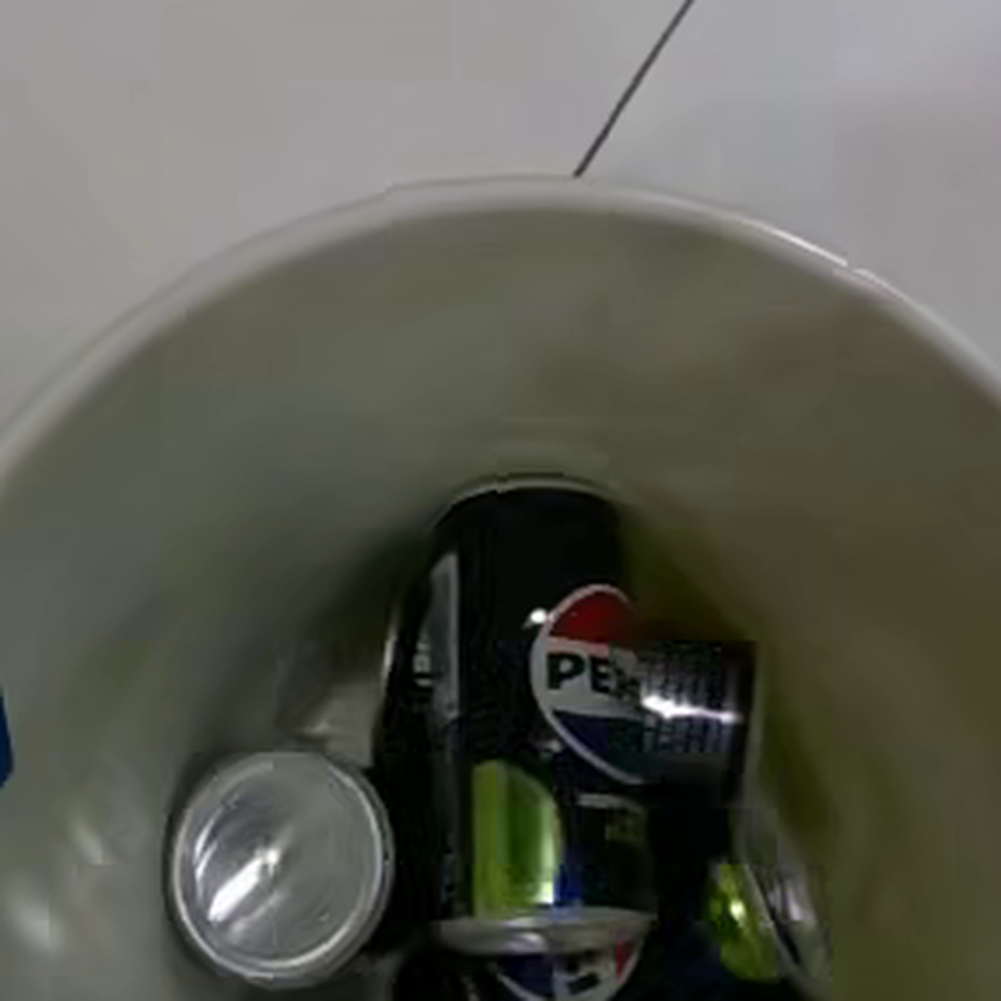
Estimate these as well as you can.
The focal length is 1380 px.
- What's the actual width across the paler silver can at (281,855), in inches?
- 1.9 inches
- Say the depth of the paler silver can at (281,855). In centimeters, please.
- 29.8 centimeters
